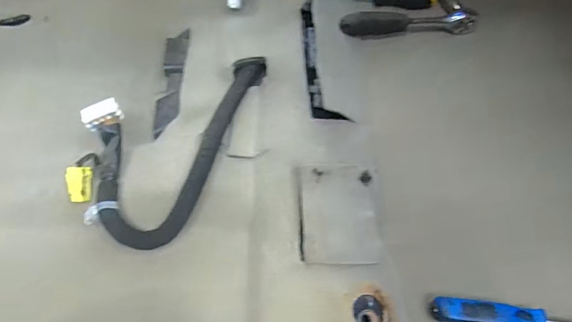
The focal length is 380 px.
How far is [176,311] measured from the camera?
1.261 ft

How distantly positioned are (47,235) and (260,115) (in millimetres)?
268

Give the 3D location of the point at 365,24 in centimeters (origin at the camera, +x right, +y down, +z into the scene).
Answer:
(9.8, -16.6, 46.4)

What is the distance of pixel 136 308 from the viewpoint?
15.25 inches

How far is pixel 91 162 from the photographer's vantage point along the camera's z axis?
428mm

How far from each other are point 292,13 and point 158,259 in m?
0.338

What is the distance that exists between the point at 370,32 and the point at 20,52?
49.5cm

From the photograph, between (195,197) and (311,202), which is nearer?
(311,202)

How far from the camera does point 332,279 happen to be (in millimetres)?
341

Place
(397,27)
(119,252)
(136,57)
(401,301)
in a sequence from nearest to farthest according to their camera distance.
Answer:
(401,301) < (119,252) < (397,27) < (136,57)

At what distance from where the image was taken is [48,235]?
0.427 metres

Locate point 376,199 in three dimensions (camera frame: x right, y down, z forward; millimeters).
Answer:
(94, 40, 393)

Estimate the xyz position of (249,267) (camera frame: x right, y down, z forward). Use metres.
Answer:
(-0.036, 0.109, 0.391)

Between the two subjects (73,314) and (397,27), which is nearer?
(73,314)

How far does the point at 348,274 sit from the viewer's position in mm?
344

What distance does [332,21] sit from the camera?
46.5 centimetres

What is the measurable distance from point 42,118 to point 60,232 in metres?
0.179

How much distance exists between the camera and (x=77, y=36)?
1.854ft

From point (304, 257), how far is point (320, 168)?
0.297 feet

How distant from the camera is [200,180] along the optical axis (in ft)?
1.340

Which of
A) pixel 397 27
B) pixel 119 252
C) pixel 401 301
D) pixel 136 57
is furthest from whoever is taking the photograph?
pixel 136 57

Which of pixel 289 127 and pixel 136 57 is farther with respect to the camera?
pixel 136 57

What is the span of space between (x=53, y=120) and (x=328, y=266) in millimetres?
413
